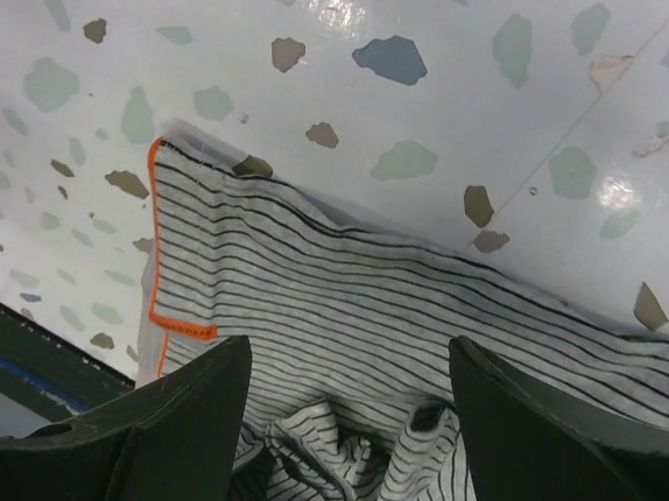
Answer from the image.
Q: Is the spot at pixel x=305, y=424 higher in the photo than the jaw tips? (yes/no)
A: No.
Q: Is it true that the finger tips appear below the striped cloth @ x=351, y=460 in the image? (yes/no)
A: No.
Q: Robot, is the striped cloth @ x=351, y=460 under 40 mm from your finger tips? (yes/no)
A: No.
